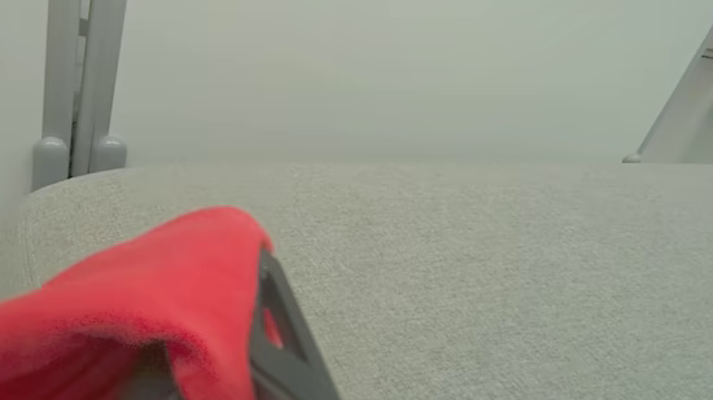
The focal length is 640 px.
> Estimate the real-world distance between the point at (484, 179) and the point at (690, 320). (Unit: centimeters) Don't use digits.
Nineteen centimetres.
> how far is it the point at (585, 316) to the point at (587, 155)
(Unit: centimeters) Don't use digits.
Eighty-two centimetres.
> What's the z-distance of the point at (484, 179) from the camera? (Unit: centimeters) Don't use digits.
Fifty-nine centimetres.
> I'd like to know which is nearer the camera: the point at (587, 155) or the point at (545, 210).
The point at (545, 210).
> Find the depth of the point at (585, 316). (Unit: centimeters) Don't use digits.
Forty-three centimetres.
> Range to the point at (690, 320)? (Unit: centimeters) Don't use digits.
Forty-seven centimetres.
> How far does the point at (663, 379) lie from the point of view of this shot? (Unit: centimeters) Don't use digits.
Forty centimetres.
